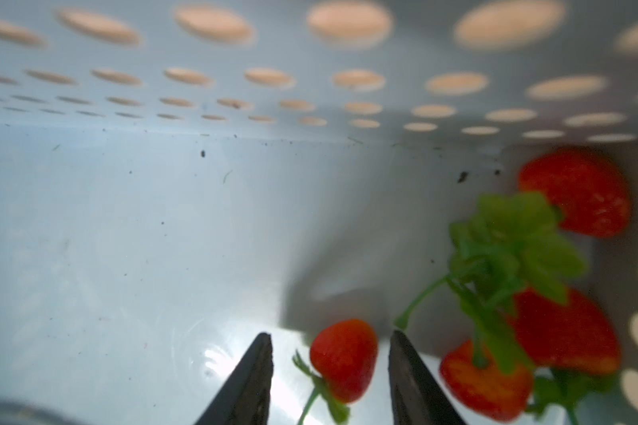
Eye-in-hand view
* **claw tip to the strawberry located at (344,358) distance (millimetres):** 9
